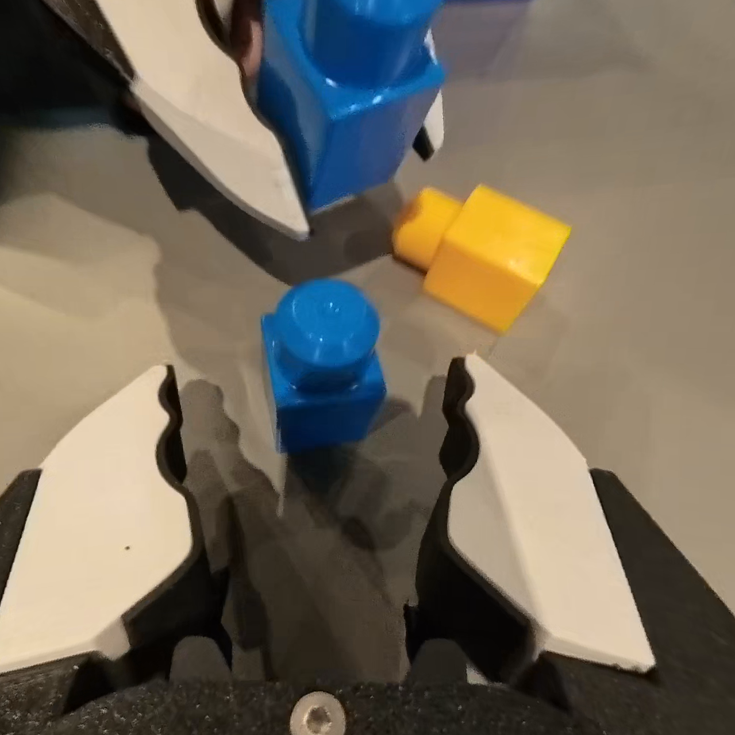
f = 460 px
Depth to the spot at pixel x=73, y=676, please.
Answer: 0.049 m
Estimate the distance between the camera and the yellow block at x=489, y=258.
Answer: 0.171 m
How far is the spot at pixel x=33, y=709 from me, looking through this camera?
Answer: 0.046 m
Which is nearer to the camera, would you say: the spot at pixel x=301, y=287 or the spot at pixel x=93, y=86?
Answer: The spot at pixel x=301, y=287
